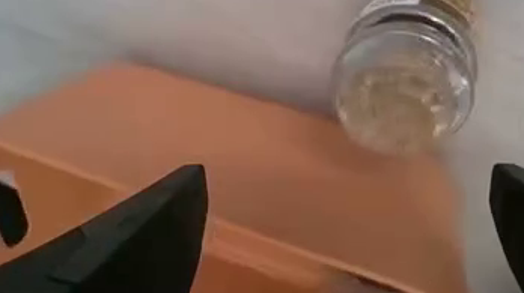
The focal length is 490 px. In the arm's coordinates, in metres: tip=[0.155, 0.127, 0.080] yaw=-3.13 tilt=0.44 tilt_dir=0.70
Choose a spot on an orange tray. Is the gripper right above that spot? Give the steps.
Orange tray: at (325, 206)
Where the gripper would land: (378, 115)
Gap right in the picture ≈ -0.015 m
Gap up in the picture ≈ -0.045 m
Picture right, in the arm's axes = (cos(yaw), sin(yaw)) = (cos(-3.13), sin(-3.13)) = (-1.000, -0.012)
Picture up, in the arm's axes = (-sin(yaw), cos(yaw)) = (0.012, -1.000)
Move = gap right × picture right + gap up × picture up = -0.015 × (-1.000, -0.012) + (-0.045) × (0.012, -1.000) = (0.014, 0.045) m
Target = tip + move = (0.155, 0.127) + (0.014, 0.045) = (0.169, 0.172) m
Distance to move = √(0.014² + 0.045²) = 0.047 m
Lined up (within 0.02 m)? 0.047 ≥ 0.02, so no
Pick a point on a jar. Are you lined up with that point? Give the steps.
Jar: at (404, 74)
Where the gripper would land: (378, 115)
Gap right in the picture ≈ 0.004 m
Gap up in the picture ≈ 0.012 m
Picture right, in the arm's axes = (cos(yaw), sin(yaw)) = (cos(-3.13), sin(-3.13)) = (-1.000, -0.012)
Picture up, in the arm's axes = (-sin(yaw), cos(yaw)) = (0.012, -1.000)
Move = gap right × picture right + gap up × picture up = 0.004 × (-1.000, -0.012) + 0.012 × (0.012, -1.000) = (-0.004, -0.012) m
Target = tip + move = (0.155, 0.127) + (-0.004, -0.012) = (0.151, 0.115) m
Distance to move = √((-0.004)² + (-0.012)²) = 0.013 m
Lined up (within 0.02 m)? 0.013 < 0.02, so yes
